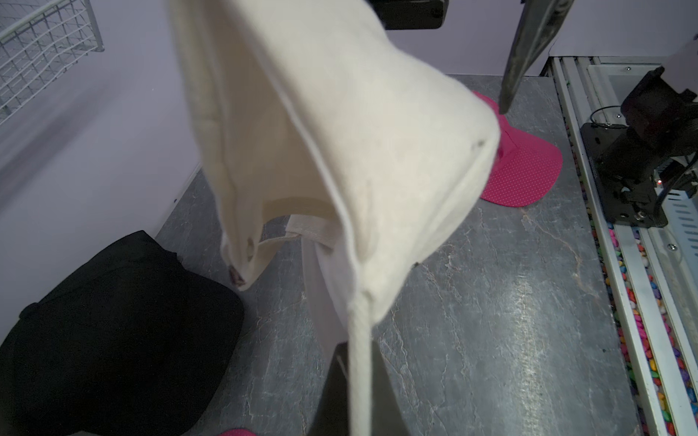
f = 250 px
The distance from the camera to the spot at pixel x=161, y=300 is 0.316 meters.
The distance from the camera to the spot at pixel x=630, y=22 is 0.496 meters.
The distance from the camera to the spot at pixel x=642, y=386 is 0.279 meters.
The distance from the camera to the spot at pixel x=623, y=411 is 0.271 meters.
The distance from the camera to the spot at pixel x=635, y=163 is 0.357 meters.
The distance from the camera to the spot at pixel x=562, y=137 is 0.457 meters.
